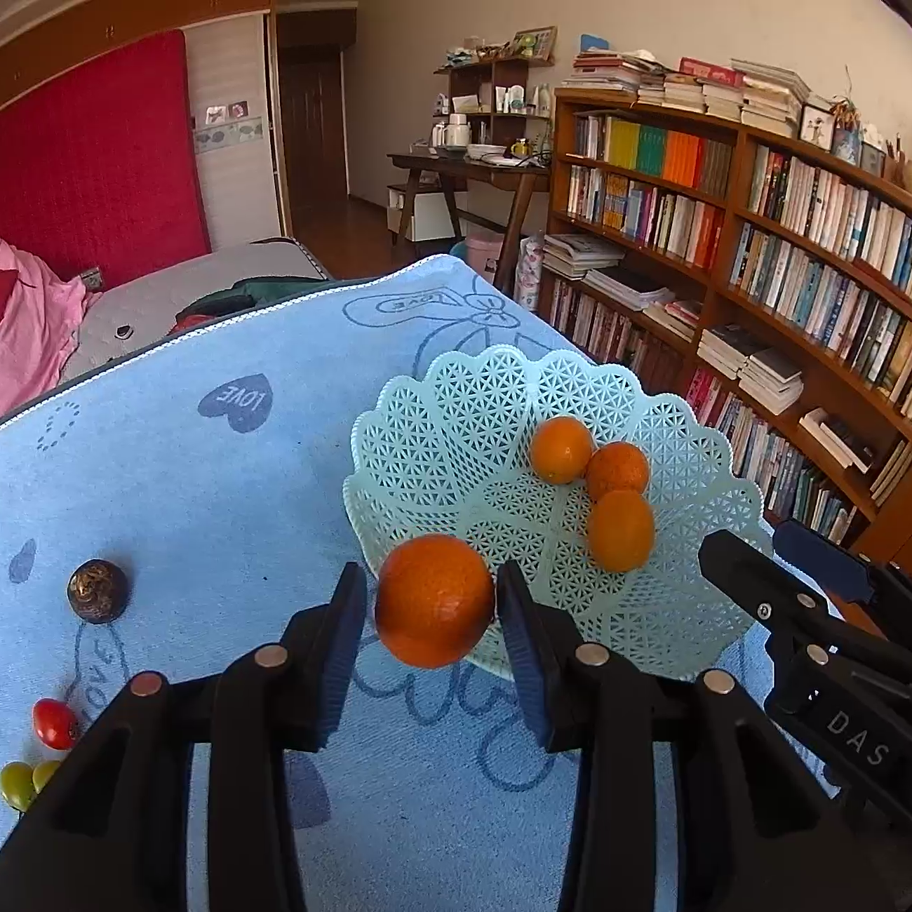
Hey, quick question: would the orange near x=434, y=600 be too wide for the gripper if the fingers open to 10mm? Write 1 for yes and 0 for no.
1
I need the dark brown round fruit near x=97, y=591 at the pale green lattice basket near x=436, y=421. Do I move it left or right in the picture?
right
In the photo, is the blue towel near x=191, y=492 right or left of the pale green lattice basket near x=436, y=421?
left
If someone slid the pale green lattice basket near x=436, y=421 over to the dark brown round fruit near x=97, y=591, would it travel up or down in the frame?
down
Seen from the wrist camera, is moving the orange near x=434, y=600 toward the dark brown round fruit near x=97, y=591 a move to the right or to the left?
left
